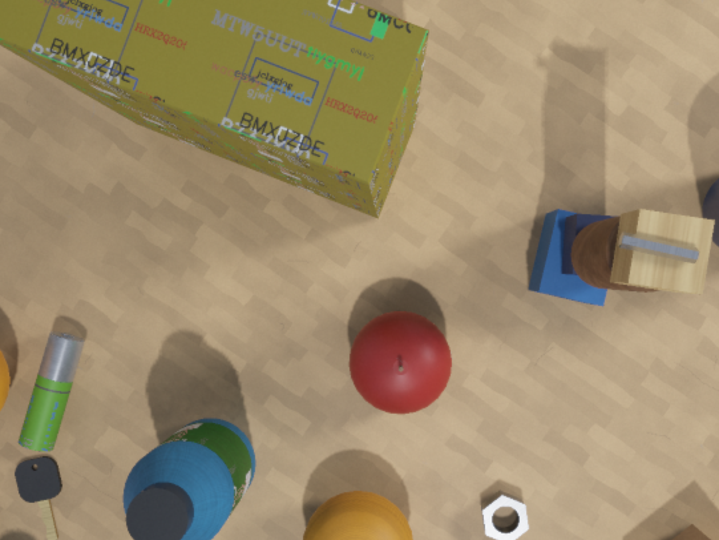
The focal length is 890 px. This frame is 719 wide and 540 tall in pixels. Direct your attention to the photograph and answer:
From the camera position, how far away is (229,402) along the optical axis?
1.795 feet

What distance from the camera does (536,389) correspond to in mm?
540

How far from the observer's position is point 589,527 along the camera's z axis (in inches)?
21.20

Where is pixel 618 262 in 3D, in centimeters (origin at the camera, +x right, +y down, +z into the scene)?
(11.1, -0.3, 37.8)

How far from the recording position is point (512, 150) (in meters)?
0.541

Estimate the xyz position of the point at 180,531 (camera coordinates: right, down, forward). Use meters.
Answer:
(-0.086, 0.125, 0.422)

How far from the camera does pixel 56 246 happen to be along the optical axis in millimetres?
551

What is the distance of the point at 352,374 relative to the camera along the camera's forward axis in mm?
506

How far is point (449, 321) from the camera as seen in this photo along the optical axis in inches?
21.34

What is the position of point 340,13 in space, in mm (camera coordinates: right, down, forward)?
(-7, -95, 332)

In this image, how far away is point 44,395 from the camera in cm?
53.0

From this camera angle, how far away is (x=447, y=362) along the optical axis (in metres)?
0.501
